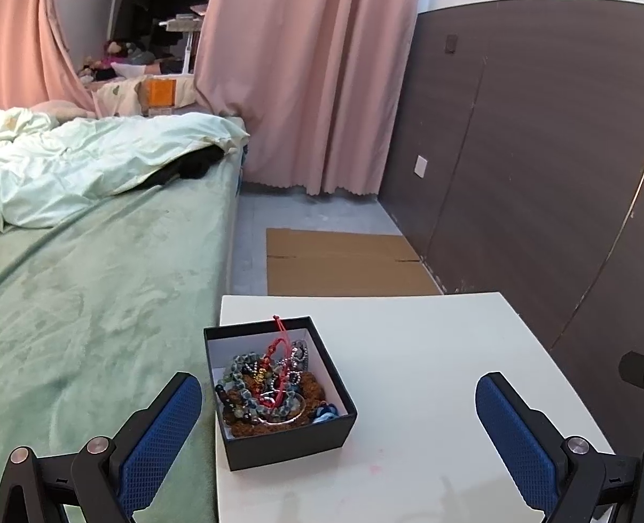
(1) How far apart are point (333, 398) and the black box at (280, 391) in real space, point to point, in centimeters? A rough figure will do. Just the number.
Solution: 5
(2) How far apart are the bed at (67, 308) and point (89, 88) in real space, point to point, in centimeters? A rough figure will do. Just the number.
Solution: 171
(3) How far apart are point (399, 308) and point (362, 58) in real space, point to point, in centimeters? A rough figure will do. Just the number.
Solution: 145
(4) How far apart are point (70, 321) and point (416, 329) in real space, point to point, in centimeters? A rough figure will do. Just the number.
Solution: 45
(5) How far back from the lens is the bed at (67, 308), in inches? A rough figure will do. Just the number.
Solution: 13
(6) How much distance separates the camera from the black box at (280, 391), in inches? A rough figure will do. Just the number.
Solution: 10
